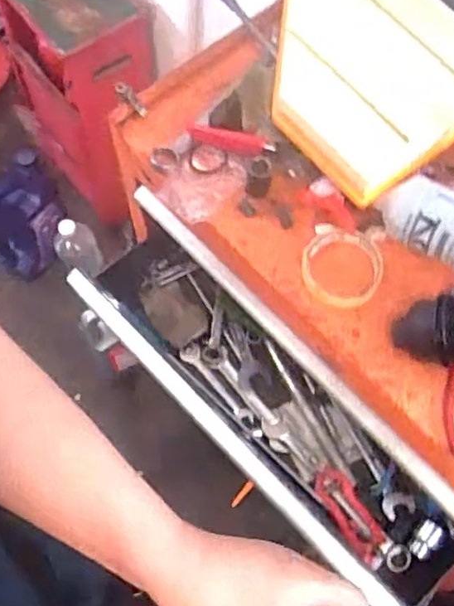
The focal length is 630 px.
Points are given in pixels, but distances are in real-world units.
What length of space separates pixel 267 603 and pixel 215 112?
577 mm

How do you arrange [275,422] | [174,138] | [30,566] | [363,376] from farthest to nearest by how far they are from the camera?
[275,422] → [174,138] → [363,376] → [30,566]

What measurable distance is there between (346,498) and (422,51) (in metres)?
0.53

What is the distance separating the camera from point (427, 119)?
66.8 cm

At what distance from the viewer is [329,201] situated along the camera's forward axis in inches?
27.87

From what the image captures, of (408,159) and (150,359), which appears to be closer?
(408,159)

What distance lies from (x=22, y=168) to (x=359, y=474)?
122.1 centimetres

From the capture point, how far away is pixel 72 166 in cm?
180.1

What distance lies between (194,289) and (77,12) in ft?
2.62

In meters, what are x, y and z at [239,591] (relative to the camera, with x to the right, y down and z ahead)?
(0.008, 0.187, 0.387)

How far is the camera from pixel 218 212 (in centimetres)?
73.4

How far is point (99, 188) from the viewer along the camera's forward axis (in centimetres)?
181.0

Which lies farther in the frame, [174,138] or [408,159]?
[174,138]

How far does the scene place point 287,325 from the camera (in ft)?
2.40

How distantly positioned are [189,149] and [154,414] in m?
0.94

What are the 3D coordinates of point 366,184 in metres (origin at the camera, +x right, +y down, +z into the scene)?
(0.143, -0.118, 0.659)

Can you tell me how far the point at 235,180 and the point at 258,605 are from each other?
1.616ft

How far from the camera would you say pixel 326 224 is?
714 mm

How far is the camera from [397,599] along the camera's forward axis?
26.30 inches

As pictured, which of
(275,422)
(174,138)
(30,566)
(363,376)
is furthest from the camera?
(275,422)

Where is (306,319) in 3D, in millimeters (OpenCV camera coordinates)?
(88, 20, 687)

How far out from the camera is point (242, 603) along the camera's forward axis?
1.263 ft
